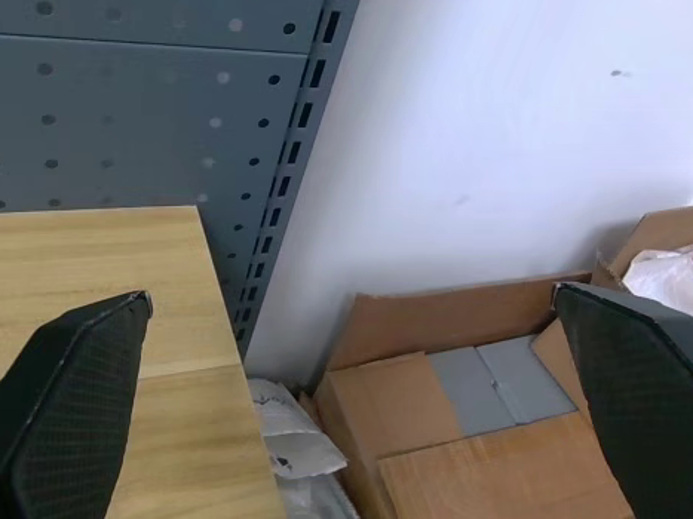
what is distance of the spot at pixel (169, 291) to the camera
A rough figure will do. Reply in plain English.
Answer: The camera is separated from the spot at pixel (169, 291) by 0.29 m.
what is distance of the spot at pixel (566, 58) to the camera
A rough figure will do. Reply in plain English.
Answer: The camera is separated from the spot at pixel (566, 58) by 0.52 m.
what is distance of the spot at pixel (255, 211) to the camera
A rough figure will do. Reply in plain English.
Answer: The camera is separated from the spot at pixel (255, 211) by 0.37 m.
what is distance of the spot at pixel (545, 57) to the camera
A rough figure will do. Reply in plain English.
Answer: The camera is separated from the spot at pixel (545, 57) by 0.51 m.
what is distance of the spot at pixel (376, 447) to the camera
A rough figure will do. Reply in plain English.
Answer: The camera is separated from the spot at pixel (376, 447) by 0.72 m.
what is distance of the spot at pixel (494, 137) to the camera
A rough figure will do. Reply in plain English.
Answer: The camera is separated from the spot at pixel (494, 137) by 0.57 m.
